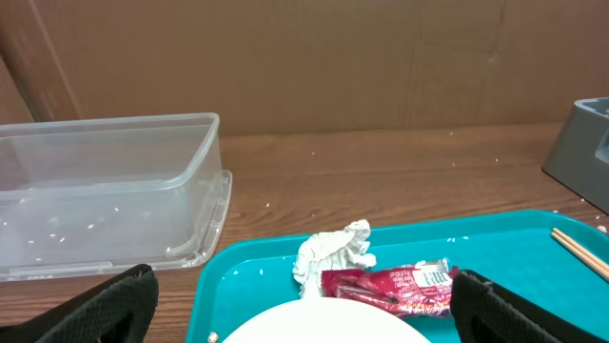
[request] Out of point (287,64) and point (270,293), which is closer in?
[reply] Point (270,293)
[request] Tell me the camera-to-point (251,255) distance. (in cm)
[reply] 32.4 cm
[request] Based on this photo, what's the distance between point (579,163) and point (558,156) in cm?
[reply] 3.5 cm
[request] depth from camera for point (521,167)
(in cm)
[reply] 47.3 cm
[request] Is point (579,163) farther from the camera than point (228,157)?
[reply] No
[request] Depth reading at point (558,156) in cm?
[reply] 43.8 cm
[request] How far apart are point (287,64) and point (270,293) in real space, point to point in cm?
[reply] 40.6 cm
